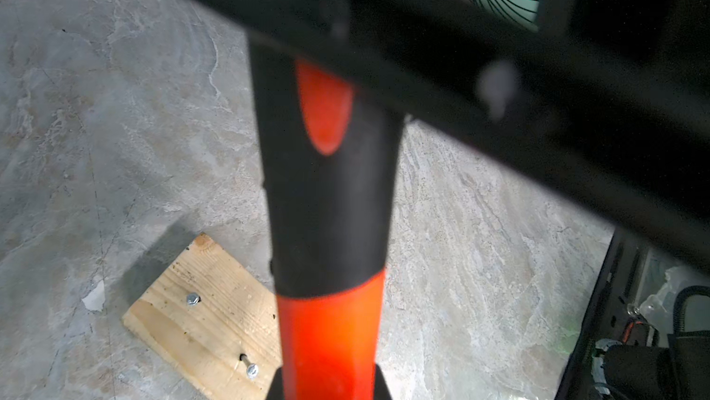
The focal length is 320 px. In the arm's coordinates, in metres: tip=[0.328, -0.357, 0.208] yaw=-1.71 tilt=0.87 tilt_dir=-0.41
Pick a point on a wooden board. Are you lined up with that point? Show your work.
Wooden board: pixel (201, 330)
Spot straight below the gripper: (328, 378)
Offset right in the image ~ -0.046 m
Offset up in the image ~ 0.013 m
Image right, in the arm's axes = (cos(yaw), sin(yaw)) = (cos(-1.71), sin(-1.71)) = (-0.139, -0.990)
Image up, in the arm's axes = (-sin(yaw), cos(yaw)) = (0.990, -0.139)
Move = offset right * image right + offset up * image up = -0.046 * (-0.139, -0.990) + 0.013 * (0.990, -0.139) = (0.019, 0.044) m
New position = tip + move = (0.328, -0.357) + (0.019, 0.044) = (0.347, -0.313) m
Distance to move = sqrt(0.019**2 + 0.044**2) = 0.048 m
Lined up (within 0.02 m)? 0.048 >= 0.02, so no
